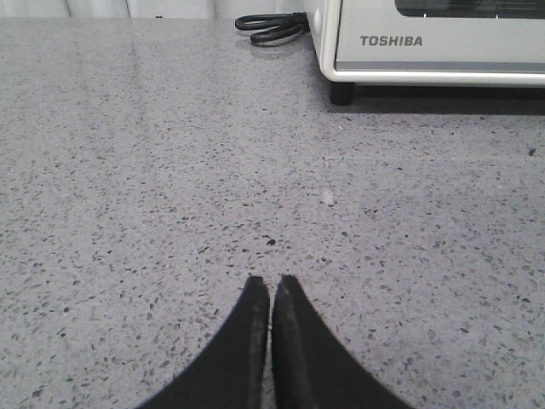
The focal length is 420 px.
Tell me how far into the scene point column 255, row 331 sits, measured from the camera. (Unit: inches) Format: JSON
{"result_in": 3.3}
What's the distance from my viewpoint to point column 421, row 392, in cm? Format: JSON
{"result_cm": 13.9}
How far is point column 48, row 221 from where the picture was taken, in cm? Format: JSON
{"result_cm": 21.1}
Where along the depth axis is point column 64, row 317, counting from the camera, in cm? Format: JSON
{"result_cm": 16.4}
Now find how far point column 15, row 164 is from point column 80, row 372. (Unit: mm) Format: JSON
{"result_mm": 161}
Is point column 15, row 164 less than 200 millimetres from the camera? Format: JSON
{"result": false}
